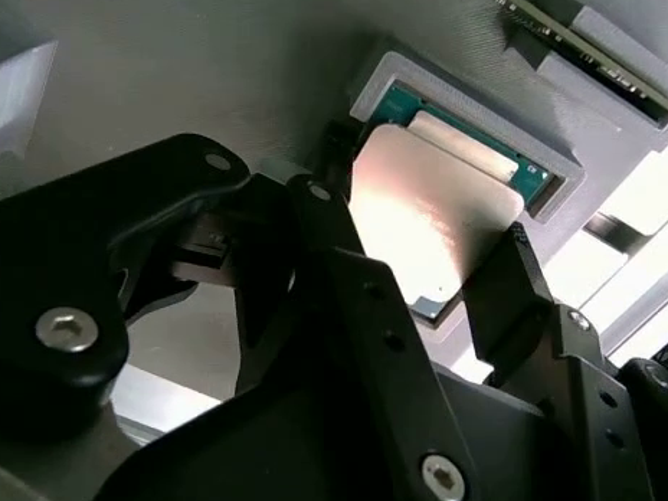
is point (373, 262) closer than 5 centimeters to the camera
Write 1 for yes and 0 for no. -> 0
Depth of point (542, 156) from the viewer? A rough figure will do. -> 13 centimeters
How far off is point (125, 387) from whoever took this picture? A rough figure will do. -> 21 centimeters
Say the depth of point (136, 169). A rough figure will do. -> 10 centimeters
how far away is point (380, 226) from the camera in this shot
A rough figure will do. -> 14 centimeters
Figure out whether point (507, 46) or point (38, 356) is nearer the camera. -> point (38, 356)
